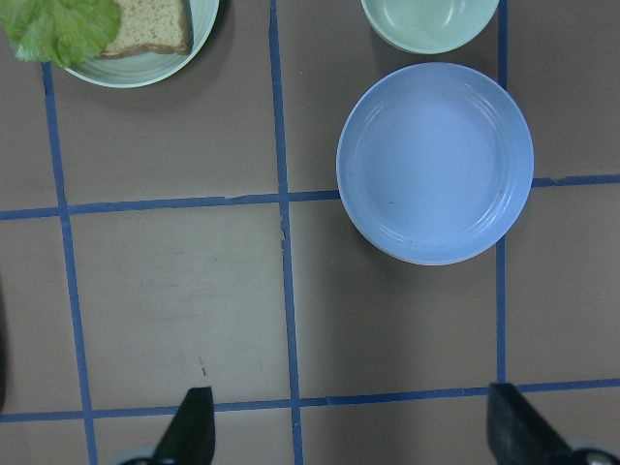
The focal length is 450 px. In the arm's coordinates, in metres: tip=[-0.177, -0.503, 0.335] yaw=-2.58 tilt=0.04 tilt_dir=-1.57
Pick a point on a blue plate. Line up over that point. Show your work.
Blue plate: at (436, 157)
Spot straight below the gripper: (319, 261)
Error right in the image: about 0.129 m
Error up in the image: about 0.113 m
Image right, in the arm's axes = (cos(yaw), sin(yaw)) = (cos(-2.58), sin(-2.58)) = (-0.846, -0.533)
Image up, in the arm's axes = (-sin(yaw), cos(yaw)) = (0.533, -0.846)
Move = error right * image right + error up * image up = 0.129 * (-0.846, -0.533) + 0.113 * (0.533, -0.846) = (-0.049, -0.164) m
New position = tip + move = (-0.177, -0.503) + (-0.049, -0.164) = (-0.226, -0.667) m
Distance to move = sqrt((-0.049)^2 + (-0.164)^2) = 0.171 m
Lined up already (within 0.02 m)? 0.171 >= 0.02, so no
